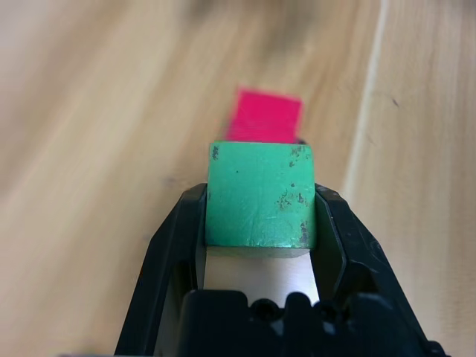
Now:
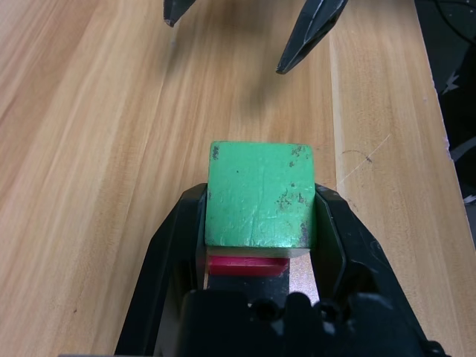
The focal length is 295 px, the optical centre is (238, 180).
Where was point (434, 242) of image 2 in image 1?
[443, 185]
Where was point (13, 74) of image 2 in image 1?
out of view
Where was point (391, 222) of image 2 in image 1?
[403, 160]
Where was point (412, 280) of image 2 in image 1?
[411, 211]
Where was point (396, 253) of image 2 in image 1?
[401, 186]
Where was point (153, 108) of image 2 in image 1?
[204, 33]
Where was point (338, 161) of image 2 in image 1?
[364, 100]
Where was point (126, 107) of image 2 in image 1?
[181, 30]
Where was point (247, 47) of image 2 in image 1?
out of view
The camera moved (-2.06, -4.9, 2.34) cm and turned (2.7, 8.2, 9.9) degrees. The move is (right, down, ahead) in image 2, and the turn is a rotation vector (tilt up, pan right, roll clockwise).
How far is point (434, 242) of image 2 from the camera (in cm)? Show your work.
Same point in image 1: (443, 185)
Lens distortion: small
Corrected for the turn = (443, 185) rotated by (-2.7, -8.2, -9.9) degrees = (385, 169)
Shift in y = 169 − 242 = -73 px
Pixels from centre = 169 − 180 = -11 px
Depth = (focal length × move down − pixels from centre × move ahead) ÷ shift = (295 × (-4.9) − (-11) × 2.34) ÷ (-73) = (-1445.5 − (-25.74)) ÷ (-73) = -1419.76 ÷ (-73) = 19.4 cm
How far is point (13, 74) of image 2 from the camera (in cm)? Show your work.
Same point in image 1: out of view, so can't triangulate
Depth by eye ≈ 23.4 cm
